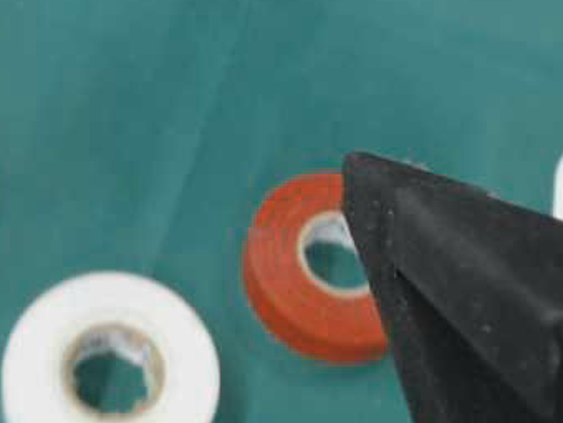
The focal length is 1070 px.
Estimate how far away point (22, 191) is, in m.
0.424
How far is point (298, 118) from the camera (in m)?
0.466
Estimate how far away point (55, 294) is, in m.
0.381
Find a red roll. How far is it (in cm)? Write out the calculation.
Position in the image: (322, 320)
Edges: (280, 187), (329, 362)
Apparent span = √((329 - 280)² + (362 - 187)²) = 182 px
Actual span ≈ 7.0 cm
Depth = focal length × actual span / apparent span = 1070 × 7.0 / 182 = 41.2 cm
